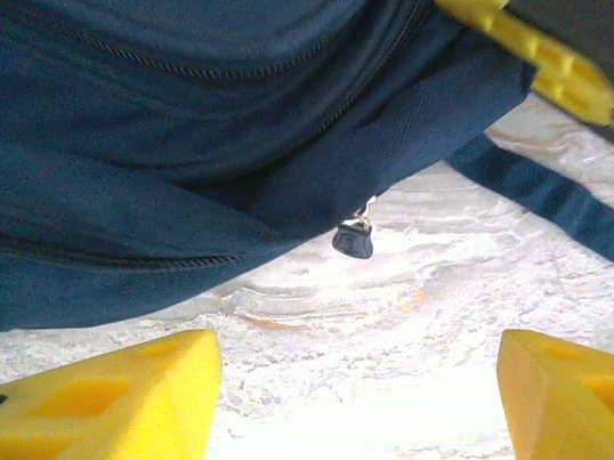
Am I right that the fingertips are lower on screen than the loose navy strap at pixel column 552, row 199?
yes
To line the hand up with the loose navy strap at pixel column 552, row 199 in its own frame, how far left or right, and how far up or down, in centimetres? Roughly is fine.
9 centimetres right, then 3 centimetres down
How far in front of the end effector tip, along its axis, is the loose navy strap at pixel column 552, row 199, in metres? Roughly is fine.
~0.12 metres
